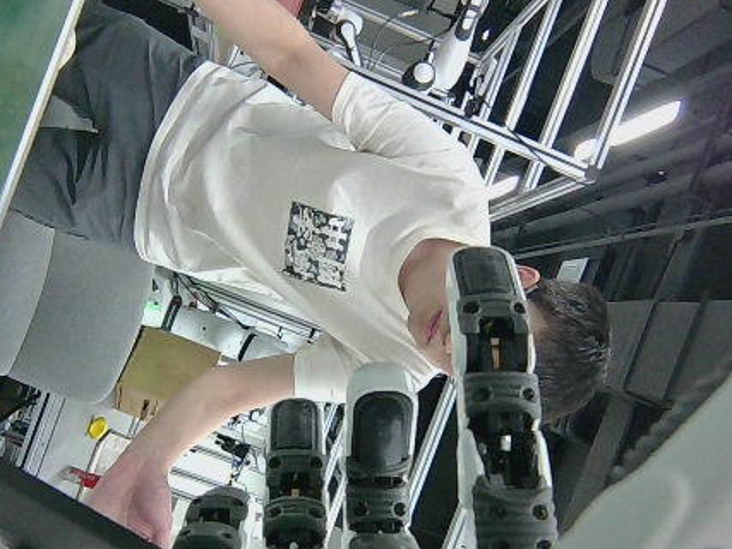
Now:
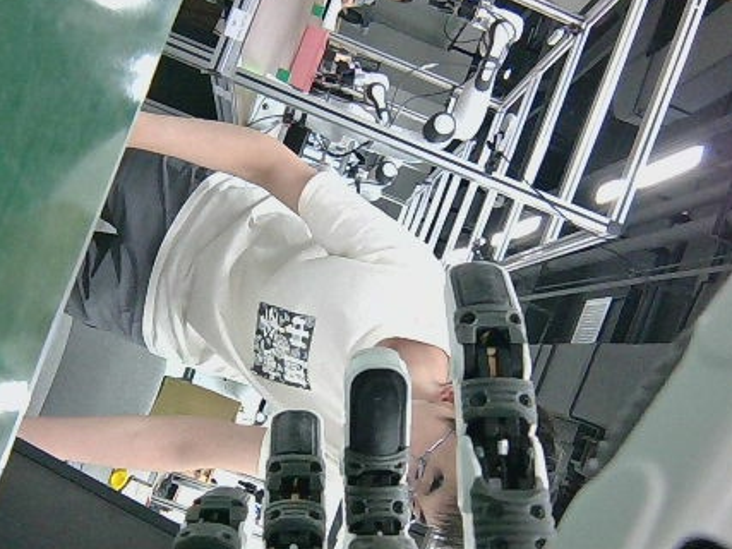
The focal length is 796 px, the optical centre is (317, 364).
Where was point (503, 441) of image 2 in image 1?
moved
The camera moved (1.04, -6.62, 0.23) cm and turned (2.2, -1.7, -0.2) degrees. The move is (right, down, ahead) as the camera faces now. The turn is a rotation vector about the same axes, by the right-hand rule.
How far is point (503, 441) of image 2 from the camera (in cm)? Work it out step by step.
Match in image 1: it moved, so can't triangulate
Estimated depth ≈ 19.1 cm
